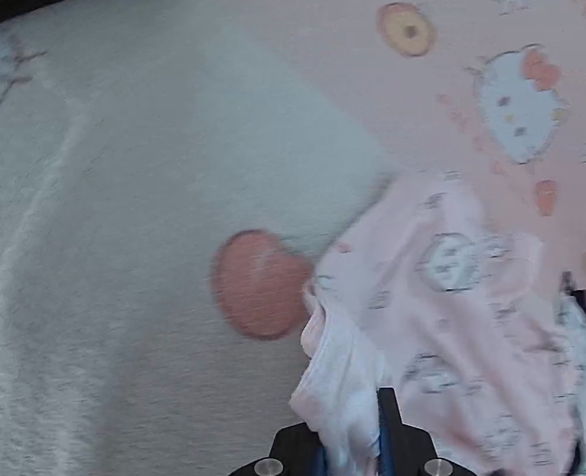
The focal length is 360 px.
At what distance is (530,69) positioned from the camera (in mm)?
355

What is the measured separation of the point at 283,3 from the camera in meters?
0.263

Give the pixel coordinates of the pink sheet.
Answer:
(562, 16)

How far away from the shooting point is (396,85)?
320 mm

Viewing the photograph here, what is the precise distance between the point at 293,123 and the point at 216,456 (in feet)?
0.644

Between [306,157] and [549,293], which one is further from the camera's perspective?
[549,293]

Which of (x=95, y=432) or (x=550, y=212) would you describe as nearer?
(x=95, y=432)

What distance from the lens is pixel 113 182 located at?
15.2cm

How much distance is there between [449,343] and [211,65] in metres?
0.234

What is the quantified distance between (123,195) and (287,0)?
0.747ft

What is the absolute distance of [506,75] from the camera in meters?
0.364

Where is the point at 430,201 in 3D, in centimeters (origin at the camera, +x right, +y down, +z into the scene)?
(9.5, -2.8, 24.1)

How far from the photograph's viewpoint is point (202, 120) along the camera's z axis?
190 millimetres

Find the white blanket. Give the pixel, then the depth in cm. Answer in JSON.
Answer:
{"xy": [121, 253], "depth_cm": 14.5}

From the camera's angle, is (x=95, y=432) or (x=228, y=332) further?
(x=228, y=332)

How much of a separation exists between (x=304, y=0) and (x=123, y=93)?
20.0cm

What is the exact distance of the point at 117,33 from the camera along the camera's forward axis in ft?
0.566

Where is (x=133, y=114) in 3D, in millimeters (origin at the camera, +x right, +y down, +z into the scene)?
(-84, -66, 167)

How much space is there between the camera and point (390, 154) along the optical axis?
28.3 centimetres
